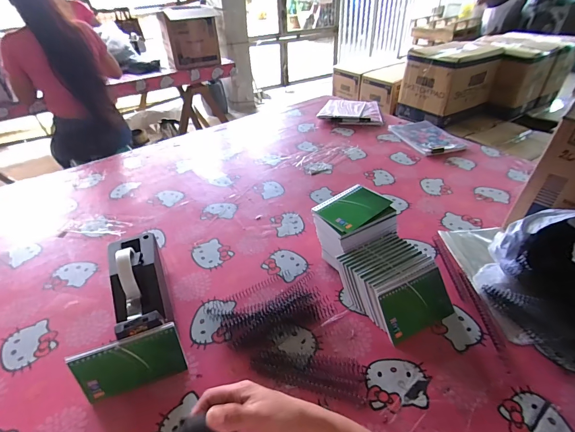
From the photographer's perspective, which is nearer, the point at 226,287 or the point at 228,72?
the point at 226,287

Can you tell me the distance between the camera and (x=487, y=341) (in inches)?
19.23

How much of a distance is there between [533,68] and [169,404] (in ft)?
8.512

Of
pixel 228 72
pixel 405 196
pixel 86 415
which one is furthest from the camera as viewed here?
pixel 228 72

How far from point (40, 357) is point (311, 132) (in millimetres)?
927

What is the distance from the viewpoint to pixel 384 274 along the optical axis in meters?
0.519

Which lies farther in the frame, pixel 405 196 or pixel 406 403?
pixel 405 196

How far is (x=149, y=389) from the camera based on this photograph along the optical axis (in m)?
0.448

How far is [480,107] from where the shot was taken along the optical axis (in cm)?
195.4

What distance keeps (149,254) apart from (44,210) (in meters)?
0.476

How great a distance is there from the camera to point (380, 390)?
43.8 centimetres

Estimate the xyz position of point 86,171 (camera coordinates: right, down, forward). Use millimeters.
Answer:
(-599, -133, 955)

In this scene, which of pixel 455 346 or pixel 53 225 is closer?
pixel 455 346

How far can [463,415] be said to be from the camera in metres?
0.414

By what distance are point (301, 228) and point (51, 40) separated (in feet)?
4.672

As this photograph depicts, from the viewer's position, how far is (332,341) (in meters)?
0.495

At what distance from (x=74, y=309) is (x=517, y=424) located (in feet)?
2.249

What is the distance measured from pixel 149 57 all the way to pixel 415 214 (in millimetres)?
2411

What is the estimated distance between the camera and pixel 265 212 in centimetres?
75.7

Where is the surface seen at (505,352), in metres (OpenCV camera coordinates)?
(0.323, 0.202, 0.474)

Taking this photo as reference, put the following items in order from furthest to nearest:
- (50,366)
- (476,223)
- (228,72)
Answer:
(228,72) → (476,223) → (50,366)

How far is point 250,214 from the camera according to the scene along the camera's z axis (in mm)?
750

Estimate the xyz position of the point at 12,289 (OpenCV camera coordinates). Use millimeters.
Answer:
(-509, 137, 592)
